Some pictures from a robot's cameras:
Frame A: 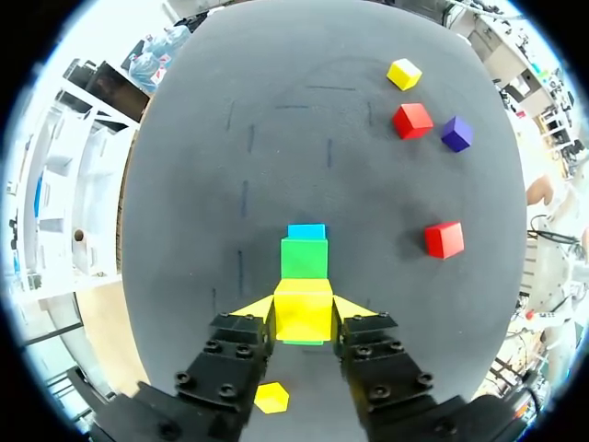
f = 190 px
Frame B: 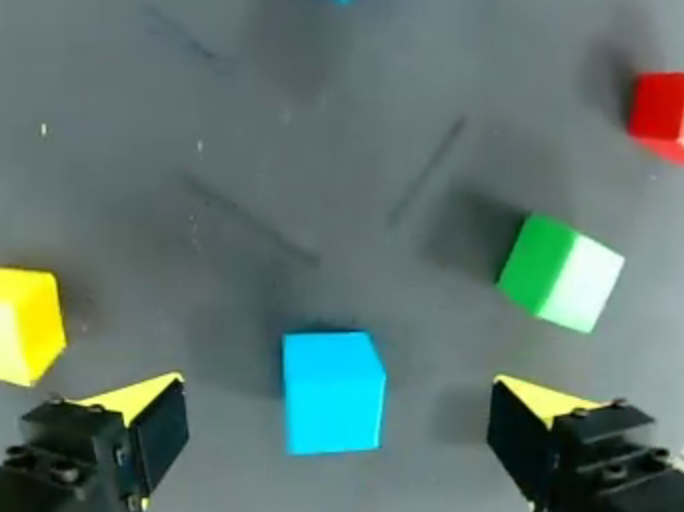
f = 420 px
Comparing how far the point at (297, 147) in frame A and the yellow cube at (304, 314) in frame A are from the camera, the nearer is the yellow cube at (304, 314) in frame A.
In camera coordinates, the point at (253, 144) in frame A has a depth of 190mm.
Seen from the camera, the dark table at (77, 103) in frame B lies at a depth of 110mm.
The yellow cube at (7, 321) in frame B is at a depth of 99mm.
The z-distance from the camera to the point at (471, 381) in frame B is 162mm.
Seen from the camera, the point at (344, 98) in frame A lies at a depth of 187mm.
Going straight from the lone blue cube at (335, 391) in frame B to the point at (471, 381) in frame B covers 70mm.
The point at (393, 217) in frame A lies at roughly 179mm from the camera.
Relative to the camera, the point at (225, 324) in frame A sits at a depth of 72mm.
